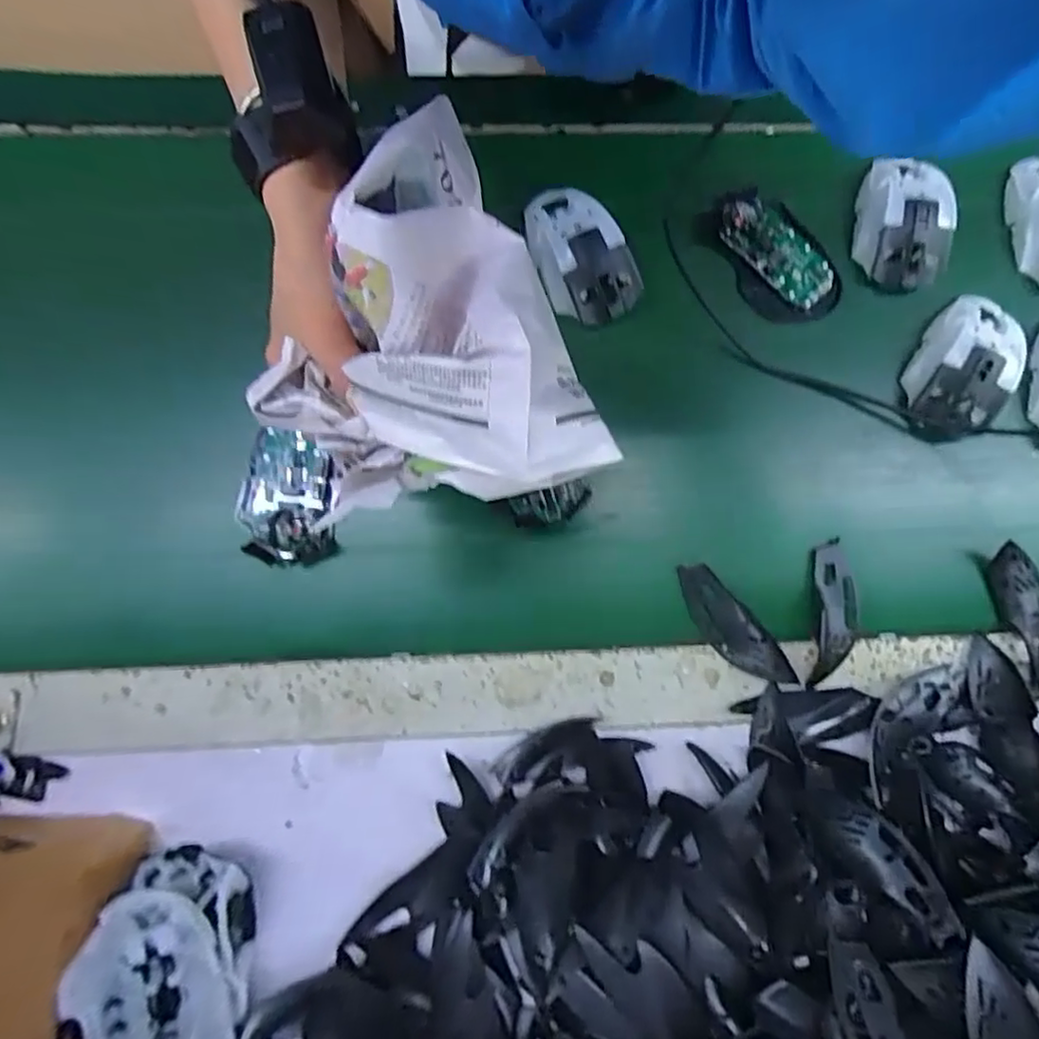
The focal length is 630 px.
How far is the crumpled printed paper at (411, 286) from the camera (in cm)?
30.6
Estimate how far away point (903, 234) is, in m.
0.471
